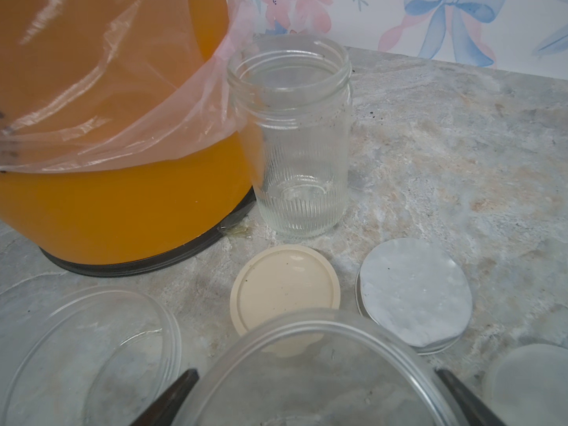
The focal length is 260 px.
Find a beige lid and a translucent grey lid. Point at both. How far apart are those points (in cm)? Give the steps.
Beige lid: pixel (285, 288), depth: about 19.8 cm
Translucent grey lid: pixel (554, 398), depth: about 16.3 cm
Difference in the image plane: about 18.2 cm
Depth difference = 19.8 - 16.3 = 3.5 cm
Total distance = sqrt(difference in the image plane^2 + depth difference^2) = sqrt(18.2^2 + 3.5^2) = 18.5 cm
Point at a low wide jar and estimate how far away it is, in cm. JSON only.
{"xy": [73, 367], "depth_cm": 18.2}
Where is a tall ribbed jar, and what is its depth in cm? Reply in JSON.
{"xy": [303, 162], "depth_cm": 17.2}
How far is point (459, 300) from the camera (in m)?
0.192
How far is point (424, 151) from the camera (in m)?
0.303
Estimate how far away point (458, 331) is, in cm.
18.1
